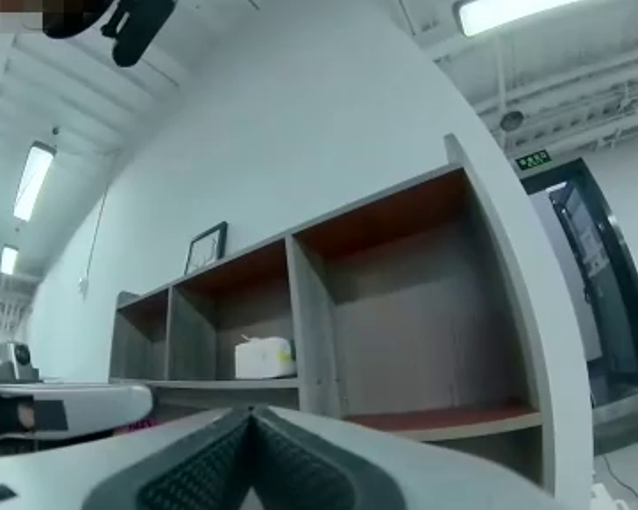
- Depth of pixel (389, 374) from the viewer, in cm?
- approximately 39.2 centimetres
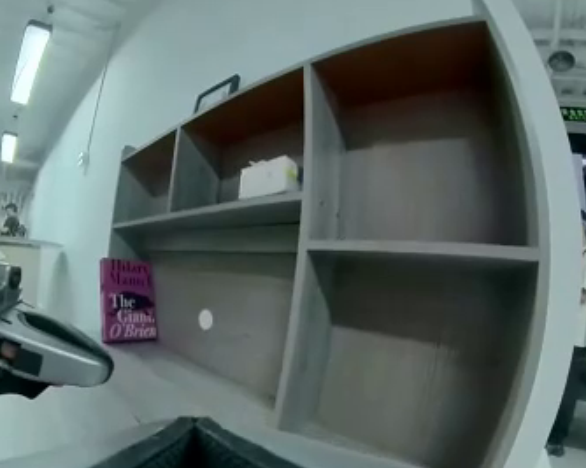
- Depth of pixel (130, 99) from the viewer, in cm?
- approximately 112.3 centimetres
